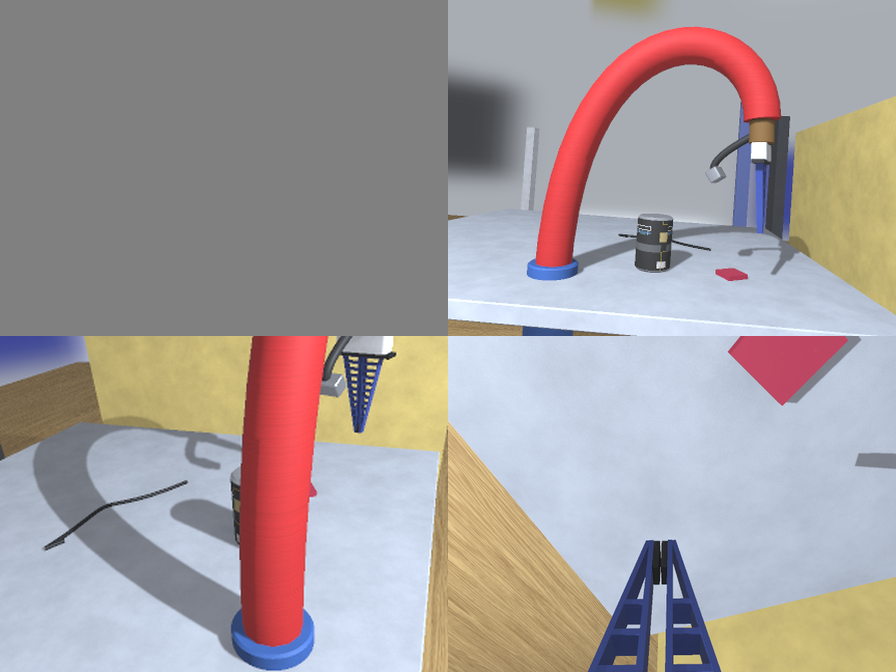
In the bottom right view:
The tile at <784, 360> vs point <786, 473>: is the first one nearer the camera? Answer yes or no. Yes
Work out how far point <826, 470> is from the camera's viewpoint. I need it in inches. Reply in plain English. Looking through the camera, point <826, 470> is about 8.6 in away.
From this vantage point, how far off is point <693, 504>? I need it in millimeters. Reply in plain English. Point <693, 504> appears at a camera distance of 233 mm.
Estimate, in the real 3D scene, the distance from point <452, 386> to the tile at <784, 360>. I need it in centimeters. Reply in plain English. The estimated distance from the tile at <784, 360> to point <452, 386> is 20.2 cm.
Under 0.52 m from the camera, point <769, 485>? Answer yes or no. Yes
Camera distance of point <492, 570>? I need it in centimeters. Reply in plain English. Point <492, 570> is at a depth of 130.0 cm.
